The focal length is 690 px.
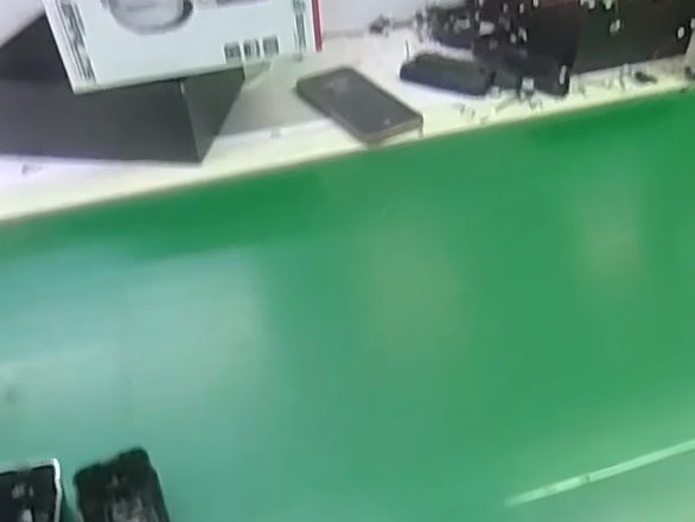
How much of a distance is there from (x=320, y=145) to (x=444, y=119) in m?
0.14

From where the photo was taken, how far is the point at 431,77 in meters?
0.80

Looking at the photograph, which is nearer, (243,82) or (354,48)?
(243,82)

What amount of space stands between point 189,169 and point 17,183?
17.8 centimetres

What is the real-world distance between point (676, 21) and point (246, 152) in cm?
50.1

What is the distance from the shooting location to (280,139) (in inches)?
28.44

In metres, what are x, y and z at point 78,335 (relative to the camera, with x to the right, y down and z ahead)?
(-0.302, 0.083, 0.772)

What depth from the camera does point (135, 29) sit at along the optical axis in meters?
0.60

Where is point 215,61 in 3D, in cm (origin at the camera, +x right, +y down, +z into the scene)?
(-12.4, -18.8, 64.6)

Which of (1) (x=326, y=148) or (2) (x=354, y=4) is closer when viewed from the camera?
(1) (x=326, y=148)

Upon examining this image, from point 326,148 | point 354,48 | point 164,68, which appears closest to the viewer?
point 164,68

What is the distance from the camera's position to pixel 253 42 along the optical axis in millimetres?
648

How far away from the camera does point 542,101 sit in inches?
30.03

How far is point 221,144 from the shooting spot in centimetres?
71.5

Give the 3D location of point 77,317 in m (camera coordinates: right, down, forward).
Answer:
(-0.302, 0.063, 0.768)

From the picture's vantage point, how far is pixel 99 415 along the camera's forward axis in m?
0.80

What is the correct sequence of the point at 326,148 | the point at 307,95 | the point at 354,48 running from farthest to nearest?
the point at 354,48 → the point at 307,95 → the point at 326,148

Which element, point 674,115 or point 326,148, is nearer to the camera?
point 326,148

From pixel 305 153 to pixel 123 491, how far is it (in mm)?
396

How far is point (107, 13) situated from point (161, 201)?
0.27 metres

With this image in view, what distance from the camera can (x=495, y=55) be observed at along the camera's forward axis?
81.4 cm

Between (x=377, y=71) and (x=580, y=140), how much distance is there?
325mm

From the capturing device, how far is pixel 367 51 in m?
0.88
